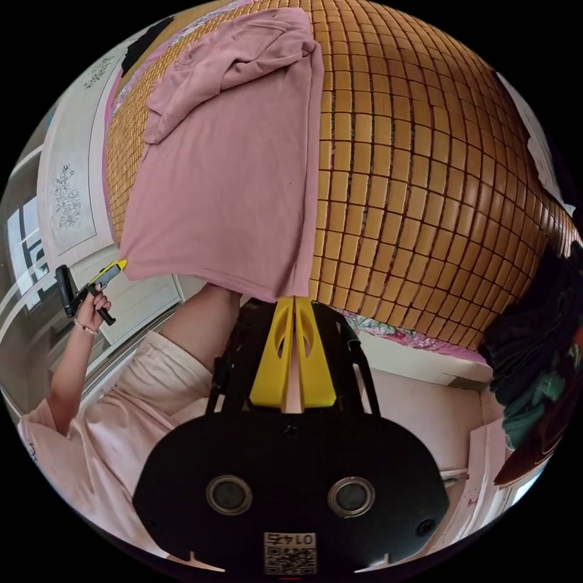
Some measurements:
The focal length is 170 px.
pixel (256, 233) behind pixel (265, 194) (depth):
35 millimeters.
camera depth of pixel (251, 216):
221 millimeters.
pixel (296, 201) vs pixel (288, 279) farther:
Pixel (288, 279).
